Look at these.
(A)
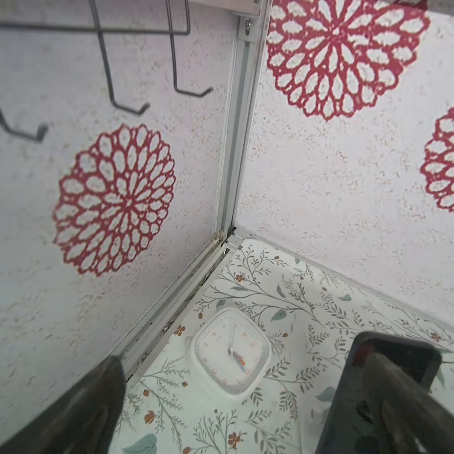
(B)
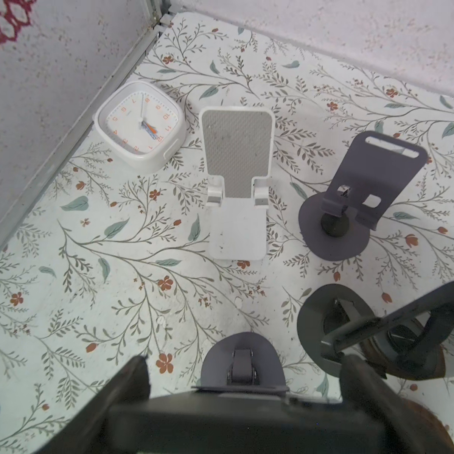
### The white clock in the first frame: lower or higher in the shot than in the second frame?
lower

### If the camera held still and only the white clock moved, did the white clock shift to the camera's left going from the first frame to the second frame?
yes

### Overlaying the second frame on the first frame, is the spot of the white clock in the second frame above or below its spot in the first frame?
above

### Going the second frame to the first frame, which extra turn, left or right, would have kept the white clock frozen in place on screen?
right

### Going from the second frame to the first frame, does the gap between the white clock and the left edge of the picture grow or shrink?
grow

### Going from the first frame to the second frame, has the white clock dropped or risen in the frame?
risen

